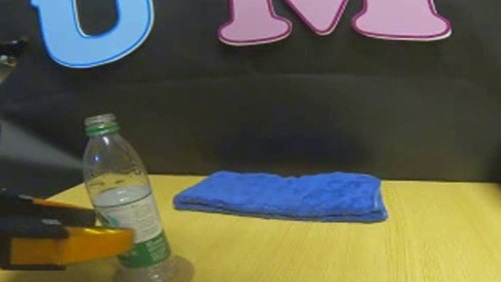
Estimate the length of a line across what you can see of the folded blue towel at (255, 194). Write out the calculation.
Actual size ~ 34.8 cm
Endpoints: (179, 193), (383, 198)
Apparent size = sqrt((383 - 179)**2 + (198 - 193)**2) = 204 px
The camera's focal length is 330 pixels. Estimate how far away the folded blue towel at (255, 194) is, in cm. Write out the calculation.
Depth = focal length * actual size / apparent size = 330 * 34.8 / 204 = 56.3 cm
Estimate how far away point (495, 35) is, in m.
0.394
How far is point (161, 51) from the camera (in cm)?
55.6
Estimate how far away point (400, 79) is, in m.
0.494
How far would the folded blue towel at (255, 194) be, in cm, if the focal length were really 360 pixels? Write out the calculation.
Depth = focal length * actual size / apparent size = 360 * 34.8 / 204 = 61.4 cm
